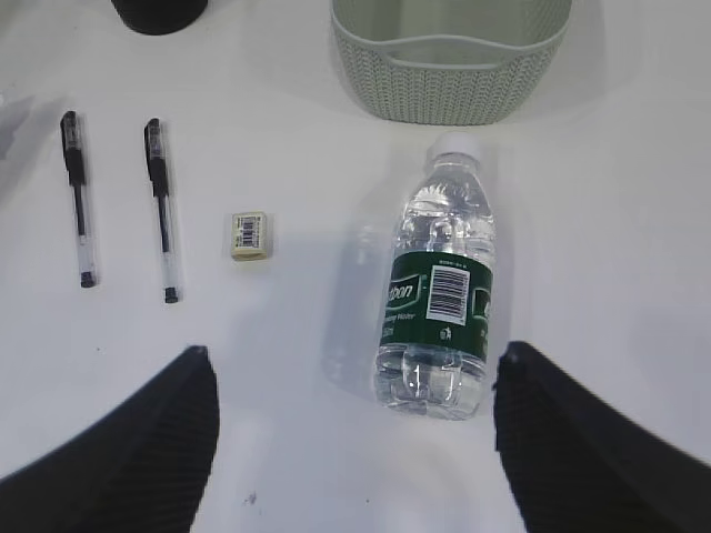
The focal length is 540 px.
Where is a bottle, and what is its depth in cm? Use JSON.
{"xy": [430, 361], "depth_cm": 28.3}
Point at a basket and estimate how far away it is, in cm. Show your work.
Location: (426, 61)
Edge pixels: (342, 62), (549, 62)
Size in the image = 549 − 342 = 207 px
Physical size ≈ 13.0 cm
Depth = focal length × physical size / size in the image = 540 × 13.0 / 207 = 33.9 cm
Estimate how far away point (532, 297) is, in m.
0.350
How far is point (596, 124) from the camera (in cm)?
40.0
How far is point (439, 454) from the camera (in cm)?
31.5
